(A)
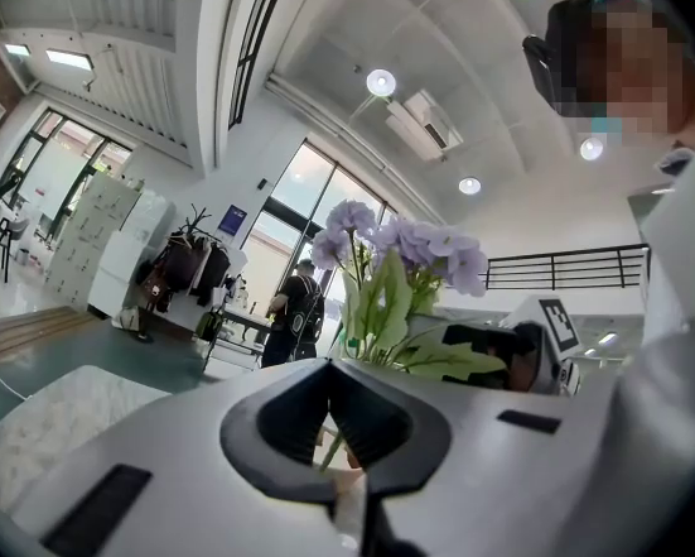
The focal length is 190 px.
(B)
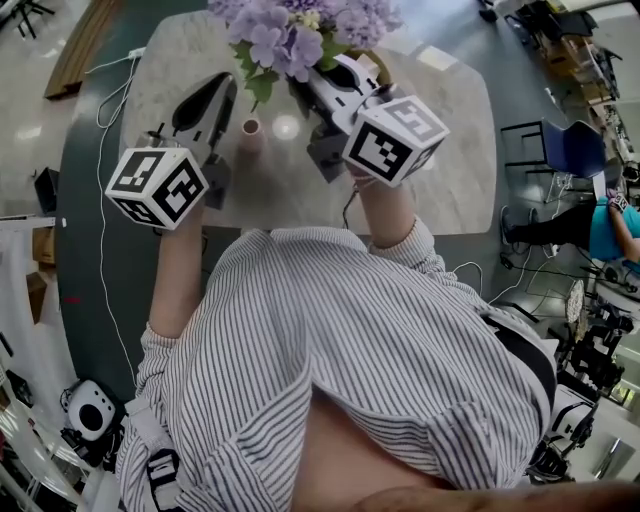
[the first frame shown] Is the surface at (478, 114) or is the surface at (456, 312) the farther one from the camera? That's the surface at (456, 312).
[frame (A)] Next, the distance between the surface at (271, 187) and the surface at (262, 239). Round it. Estimated: 1.0 metres.
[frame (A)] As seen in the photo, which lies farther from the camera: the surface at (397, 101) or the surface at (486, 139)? The surface at (486, 139) sits farther back.
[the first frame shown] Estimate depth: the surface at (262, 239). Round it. Depth: 3.2 metres.
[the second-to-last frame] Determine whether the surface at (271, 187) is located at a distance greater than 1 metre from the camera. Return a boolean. true
